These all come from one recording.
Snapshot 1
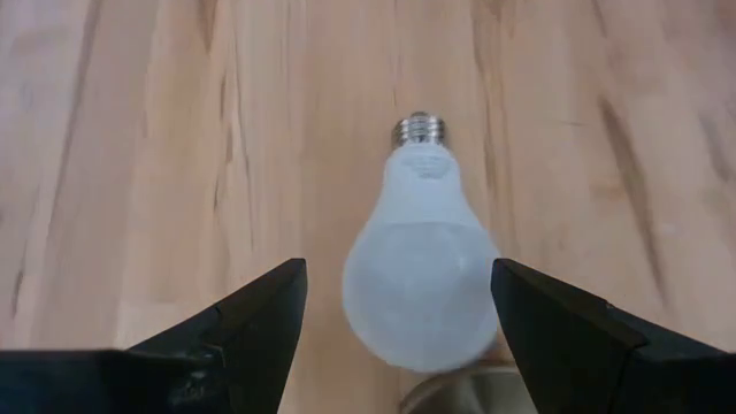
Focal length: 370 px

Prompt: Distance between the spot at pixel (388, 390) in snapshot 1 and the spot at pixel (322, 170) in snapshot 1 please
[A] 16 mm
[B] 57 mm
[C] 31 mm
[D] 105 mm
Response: D

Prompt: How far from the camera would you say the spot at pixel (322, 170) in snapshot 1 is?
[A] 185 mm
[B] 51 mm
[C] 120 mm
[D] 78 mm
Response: A

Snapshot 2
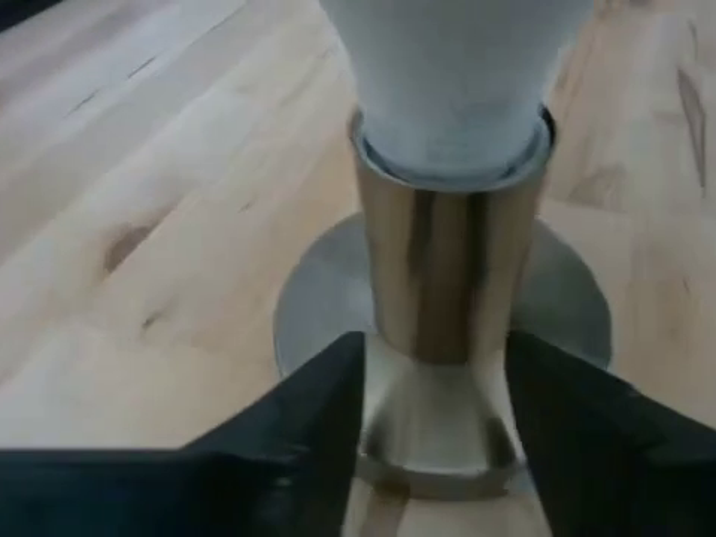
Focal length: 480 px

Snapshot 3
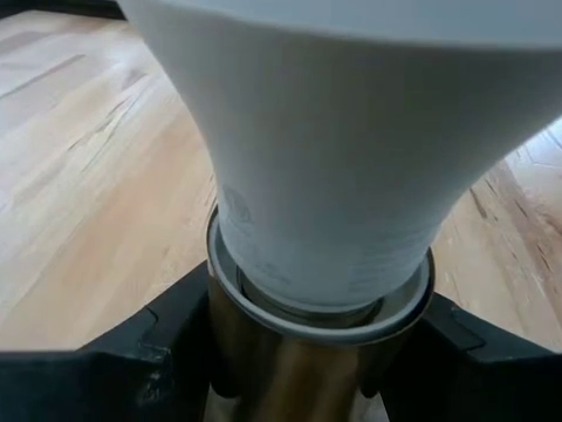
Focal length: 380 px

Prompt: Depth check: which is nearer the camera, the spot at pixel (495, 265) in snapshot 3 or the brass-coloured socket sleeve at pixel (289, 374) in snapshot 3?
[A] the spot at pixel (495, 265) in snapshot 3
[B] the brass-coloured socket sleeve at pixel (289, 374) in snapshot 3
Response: B

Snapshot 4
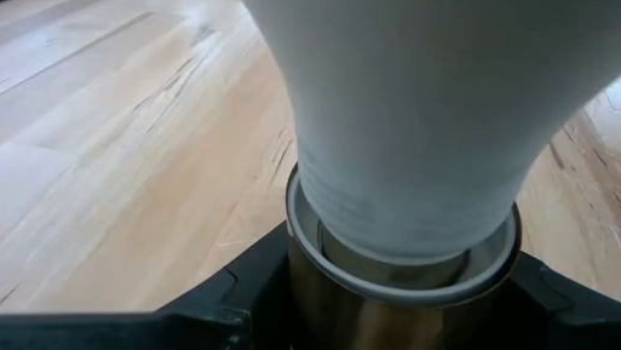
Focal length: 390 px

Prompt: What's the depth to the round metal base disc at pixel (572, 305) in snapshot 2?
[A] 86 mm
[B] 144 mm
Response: B

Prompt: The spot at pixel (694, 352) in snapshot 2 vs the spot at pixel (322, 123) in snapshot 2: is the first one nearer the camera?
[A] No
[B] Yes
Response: B

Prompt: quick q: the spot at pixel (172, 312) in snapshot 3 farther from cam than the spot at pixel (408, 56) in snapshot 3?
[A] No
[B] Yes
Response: B

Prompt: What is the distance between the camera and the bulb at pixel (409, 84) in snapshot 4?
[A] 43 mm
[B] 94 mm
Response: A

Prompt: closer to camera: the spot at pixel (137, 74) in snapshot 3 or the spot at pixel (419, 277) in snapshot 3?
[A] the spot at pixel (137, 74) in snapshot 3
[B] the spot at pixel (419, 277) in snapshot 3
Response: B

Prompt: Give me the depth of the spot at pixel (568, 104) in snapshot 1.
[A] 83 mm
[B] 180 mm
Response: B

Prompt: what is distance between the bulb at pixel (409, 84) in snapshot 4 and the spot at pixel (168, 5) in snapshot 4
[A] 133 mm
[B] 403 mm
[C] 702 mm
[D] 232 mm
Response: B

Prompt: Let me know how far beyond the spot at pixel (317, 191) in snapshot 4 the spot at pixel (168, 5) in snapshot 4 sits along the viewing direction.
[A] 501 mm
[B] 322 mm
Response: B

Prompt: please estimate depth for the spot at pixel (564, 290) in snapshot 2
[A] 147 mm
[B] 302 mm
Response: A

